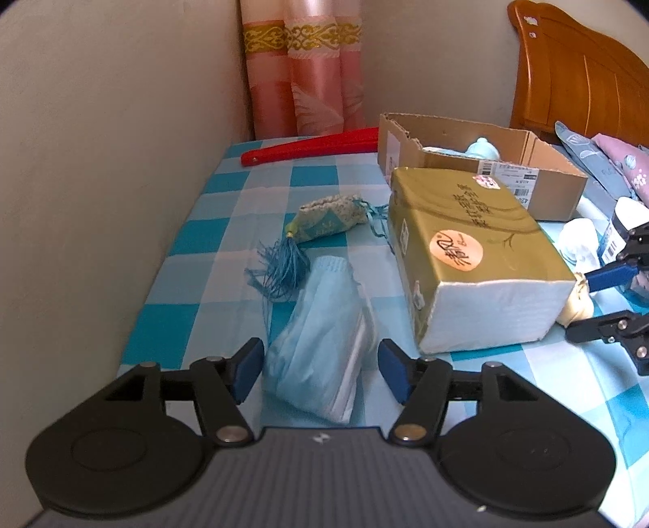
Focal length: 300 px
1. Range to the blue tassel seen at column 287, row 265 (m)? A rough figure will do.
Looks like 0.21 m.
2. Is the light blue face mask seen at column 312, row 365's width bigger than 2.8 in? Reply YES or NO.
NO
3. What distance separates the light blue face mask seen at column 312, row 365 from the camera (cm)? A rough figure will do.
The depth is 13 cm.
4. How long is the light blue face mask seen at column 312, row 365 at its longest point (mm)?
Approximately 77 mm.
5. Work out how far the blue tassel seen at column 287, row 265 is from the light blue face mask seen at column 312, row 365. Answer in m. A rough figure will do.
My estimate is 0.09 m.
